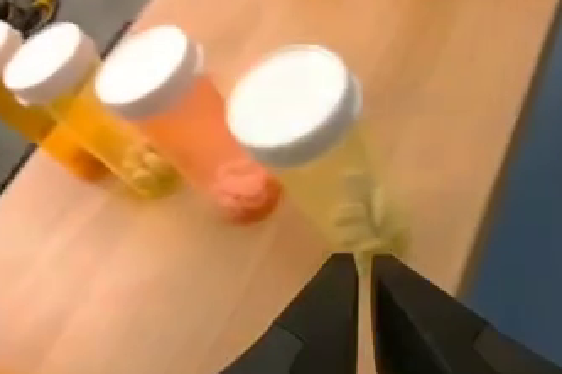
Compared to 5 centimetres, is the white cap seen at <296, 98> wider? no
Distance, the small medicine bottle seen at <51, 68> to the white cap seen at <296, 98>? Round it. Somewhere around 8 centimetres.
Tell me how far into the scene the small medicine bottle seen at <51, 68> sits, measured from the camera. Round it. Roughly 15 centimetres.
